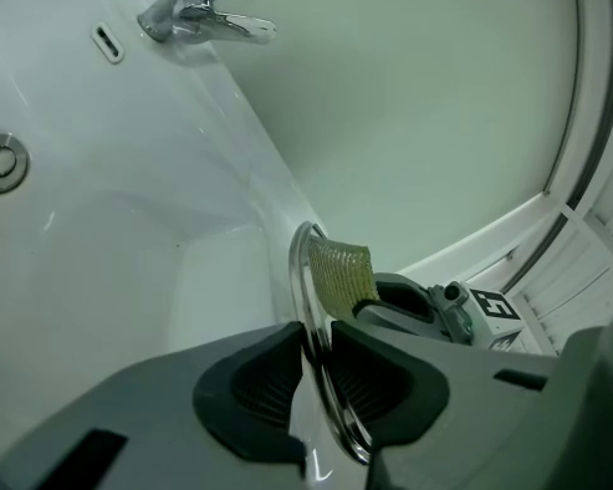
The range from the camera to the cloth located at (342,274) is 149 millimeters.
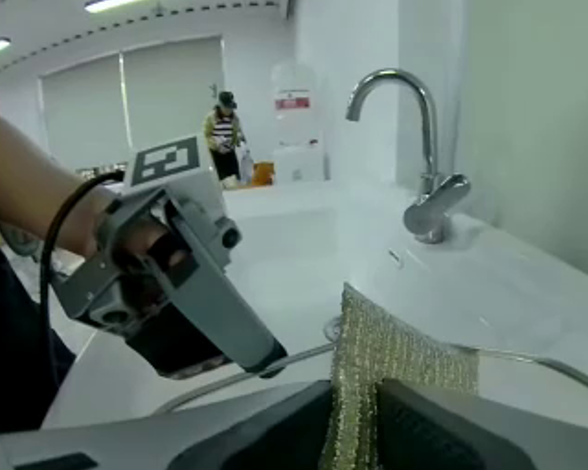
The range from the camera to the surface at (554,388) is 157 millimeters.
